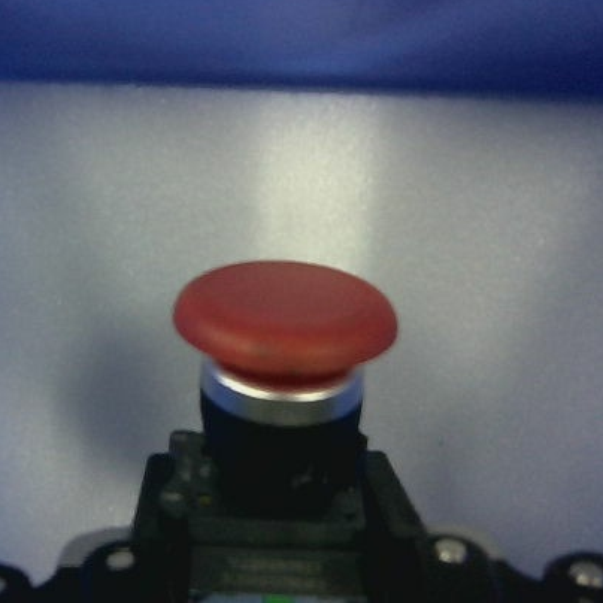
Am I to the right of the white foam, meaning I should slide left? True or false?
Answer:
false
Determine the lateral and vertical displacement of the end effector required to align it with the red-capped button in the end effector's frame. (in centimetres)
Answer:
right by 0.1 centimeters, up by 4.7 centimeters
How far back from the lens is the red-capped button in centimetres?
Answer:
12.5 centimeters
